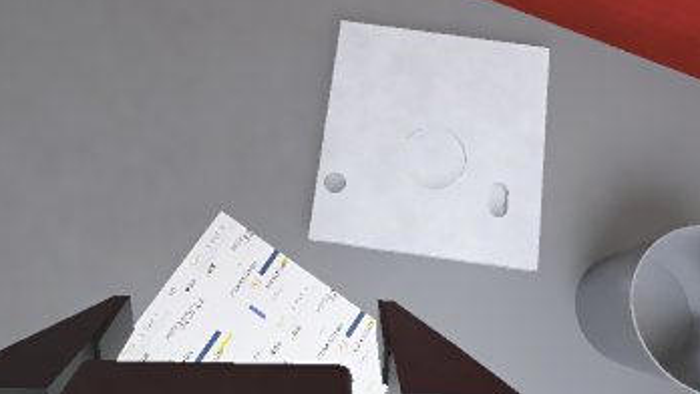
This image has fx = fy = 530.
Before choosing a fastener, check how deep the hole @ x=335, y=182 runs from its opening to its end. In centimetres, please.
About 1.2cm
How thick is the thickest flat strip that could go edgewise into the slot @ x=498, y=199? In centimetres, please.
About 1.3cm
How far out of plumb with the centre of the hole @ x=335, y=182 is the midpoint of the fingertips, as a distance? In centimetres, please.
About 9.0cm
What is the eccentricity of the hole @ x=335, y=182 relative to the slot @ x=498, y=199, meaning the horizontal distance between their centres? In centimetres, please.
About 11.1cm
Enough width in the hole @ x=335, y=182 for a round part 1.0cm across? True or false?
True
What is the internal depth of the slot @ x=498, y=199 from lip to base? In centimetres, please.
About 0.8cm
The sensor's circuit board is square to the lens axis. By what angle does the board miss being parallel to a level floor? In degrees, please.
About 12 deg
